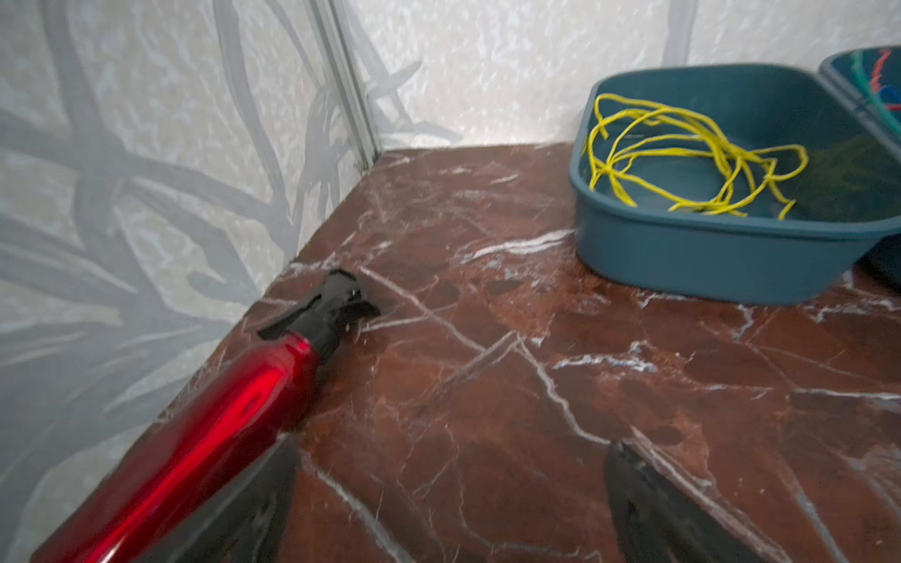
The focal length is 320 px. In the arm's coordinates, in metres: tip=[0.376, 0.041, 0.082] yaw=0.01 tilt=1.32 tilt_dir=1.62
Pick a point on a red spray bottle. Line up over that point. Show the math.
Red spray bottle: pixel (219, 414)
Spot straight below the gripper: (472, 530)
Offset right in the image ≈ -0.119 m
Offset up in the image ≈ 0.041 m
Image right, in the arm's axes = (cos(yaw), sin(yaw)) = (cos(0.01), sin(0.01)) = (1.000, 0.010)
Image up, in the arm's axes = (-sin(yaw), cos(yaw)) = (-0.010, 1.000)
Move = offset right × image right + offset up × image up = -0.119 × (1.000, 0.010) + 0.041 × (-0.010, 1.000) = (-0.119, 0.040) m
Goal = tip + move = (0.376, 0.041) + (-0.119, 0.040) = (0.257, 0.081) m
Distance to move = √((-0.119)² + 0.040²) = 0.126 m
Lined up before moving (within 0.02 m)? 0.126 ≥ 0.02, so no
